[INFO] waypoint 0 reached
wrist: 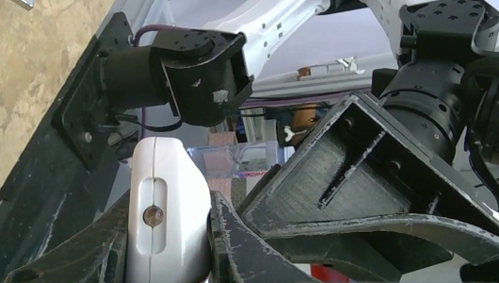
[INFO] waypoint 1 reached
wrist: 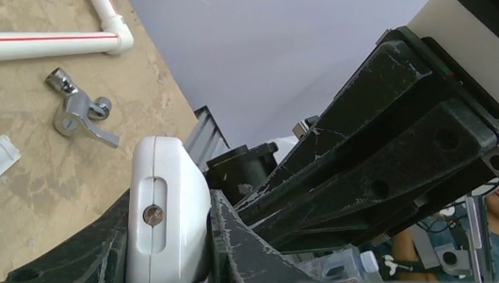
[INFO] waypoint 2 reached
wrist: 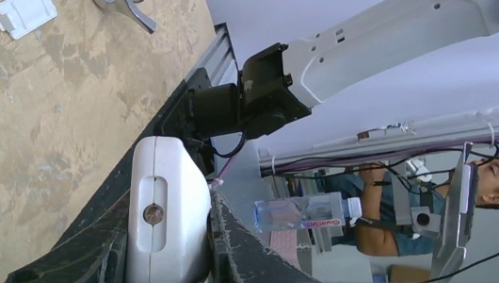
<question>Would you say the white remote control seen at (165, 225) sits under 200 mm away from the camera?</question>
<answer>Yes</answer>
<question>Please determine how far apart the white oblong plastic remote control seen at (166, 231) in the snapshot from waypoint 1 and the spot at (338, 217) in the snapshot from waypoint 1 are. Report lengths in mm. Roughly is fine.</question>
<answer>Around 102 mm, point to point.</answer>
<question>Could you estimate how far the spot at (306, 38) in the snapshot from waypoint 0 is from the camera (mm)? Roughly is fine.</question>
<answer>732 mm, roughly.</answer>
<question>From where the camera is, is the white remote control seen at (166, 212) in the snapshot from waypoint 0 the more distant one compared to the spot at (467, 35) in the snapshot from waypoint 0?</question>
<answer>No</answer>
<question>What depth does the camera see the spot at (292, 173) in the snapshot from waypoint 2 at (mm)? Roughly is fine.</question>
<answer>Around 874 mm.</answer>
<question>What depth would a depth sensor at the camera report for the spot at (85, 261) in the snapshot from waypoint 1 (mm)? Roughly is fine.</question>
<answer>79 mm from the camera.</answer>
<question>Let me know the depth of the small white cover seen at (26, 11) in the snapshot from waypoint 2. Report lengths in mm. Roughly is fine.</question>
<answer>About 253 mm.</answer>
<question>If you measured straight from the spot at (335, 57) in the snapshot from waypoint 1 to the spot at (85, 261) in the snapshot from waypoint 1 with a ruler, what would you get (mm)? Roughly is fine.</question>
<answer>Close to 707 mm.</answer>
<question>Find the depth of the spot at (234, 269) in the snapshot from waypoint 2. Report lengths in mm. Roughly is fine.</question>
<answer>Looks like 76 mm.</answer>
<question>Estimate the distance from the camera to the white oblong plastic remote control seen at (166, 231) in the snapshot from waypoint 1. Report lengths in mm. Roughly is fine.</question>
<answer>Depth: 100 mm.</answer>
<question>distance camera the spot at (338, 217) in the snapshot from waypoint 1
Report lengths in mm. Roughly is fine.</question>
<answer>The depth is 182 mm.</answer>
